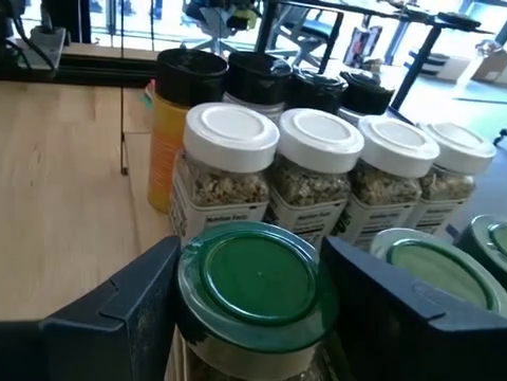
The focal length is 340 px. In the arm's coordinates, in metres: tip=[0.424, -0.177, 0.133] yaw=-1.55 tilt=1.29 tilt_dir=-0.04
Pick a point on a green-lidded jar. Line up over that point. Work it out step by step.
Green-lidded jar: pixel (247, 277)
Spot straight below the gripper: (252, 250)
Gap right in the picture ~ -0.005 m
Gap up in the picture ~ -0.018 m
Picture right, in the arm's axes = (cos(yaw), sin(yaw)) = (cos(-1.55), sin(-1.55)) = (0.021, -1.000)
Picture up, in the arm's axes = (-sin(yaw), cos(yaw)) = (1.000, 0.021)
Move = gap right * picture right + gap up * picture up = -0.005 * (0.021, -1.000) + (-0.018) * (1.000, 0.021) = (-0.018, 0.005) m
New position = tip + move = (0.424, -0.177) + (-0.018, 0.005) = (0.406, -0.172) m
Length of the move = sqrt((-0.018)**2 + 0.005**2) = 0.019 m
Lined up already (within 0.02 m)? 0.019 < 0.02, so yes
